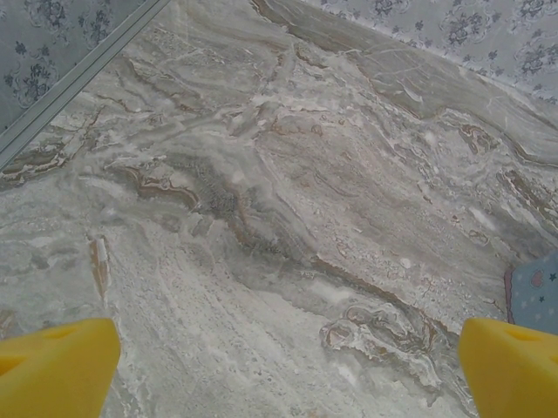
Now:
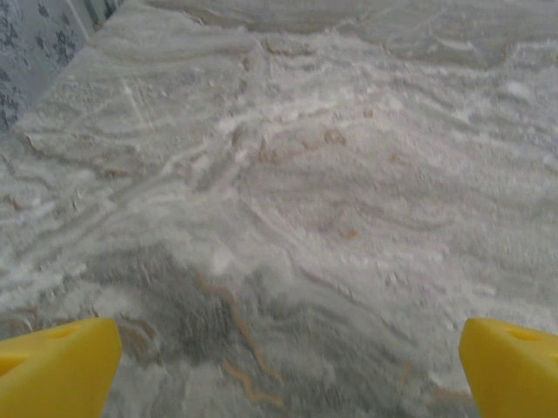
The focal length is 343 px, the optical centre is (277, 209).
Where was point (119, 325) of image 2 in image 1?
[182, 190]
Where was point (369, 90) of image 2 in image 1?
[348, 107]
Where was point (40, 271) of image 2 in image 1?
[141, 151]
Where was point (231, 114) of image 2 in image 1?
[262, 93]
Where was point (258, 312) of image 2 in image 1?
[250, 206]
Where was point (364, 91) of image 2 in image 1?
[345, 106]
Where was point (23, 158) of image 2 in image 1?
[129, 78]
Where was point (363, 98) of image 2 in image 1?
[342, 111]
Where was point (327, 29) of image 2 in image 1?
[340, 51]
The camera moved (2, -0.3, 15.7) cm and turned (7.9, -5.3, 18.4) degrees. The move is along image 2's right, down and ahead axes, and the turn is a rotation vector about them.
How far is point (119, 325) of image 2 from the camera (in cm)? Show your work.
In image 1: (182, 190)
Lens distortion: small
Corrected for the turn = (182, 190) rotated by (-7.9, 5.3, -18.4) degrees = (221, 262)
Disparity in x = 221 - 119 = 102 px
Pixels from centre = 221 - 277 = -56 px
Depth = (focal length * move right - pixels from centre * move ahead) / disparity = (343 * 2 - (-56) * 15.7) / 102 = (686 - (-879.2)) / 102 = 1565.2 / 102 = 15.3 cm
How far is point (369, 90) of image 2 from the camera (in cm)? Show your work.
In image 1: (348, 107)
Lens distortion: small
Corrected for the turn = (348, 107) rotated by (-7.9, 5.3, -18.4) degrees = (350, 133)
Disparity in y = 133 - 90 = 43 px
Pixels from centre = 133 - 209 = -76 px
Depth = (focal length * move down - pixels from centre * move ahead) / disparity = (343 * (-0.3) - (-76) * 15.7) / 43 = (-102.9 - (-1193.2)) / 43 = 1090.3 / 43 = 25.4 cm
